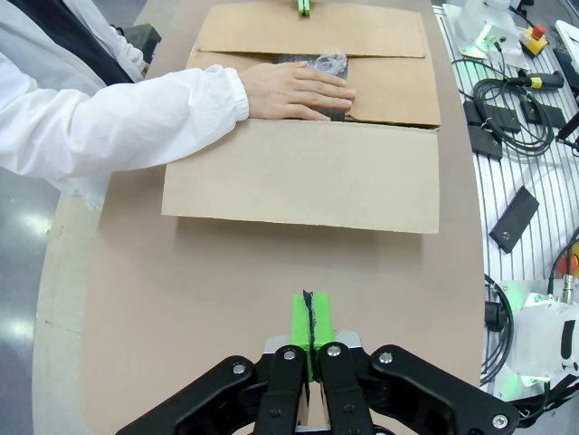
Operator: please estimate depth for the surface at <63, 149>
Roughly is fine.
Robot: 12 in.
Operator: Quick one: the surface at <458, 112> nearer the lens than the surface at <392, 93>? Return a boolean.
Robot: False
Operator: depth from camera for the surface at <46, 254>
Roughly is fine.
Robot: 57 in.
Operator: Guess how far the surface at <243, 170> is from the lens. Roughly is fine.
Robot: 15 in.
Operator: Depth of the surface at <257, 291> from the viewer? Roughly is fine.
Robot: 17 in.
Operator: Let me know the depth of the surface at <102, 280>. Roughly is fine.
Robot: 18 in.
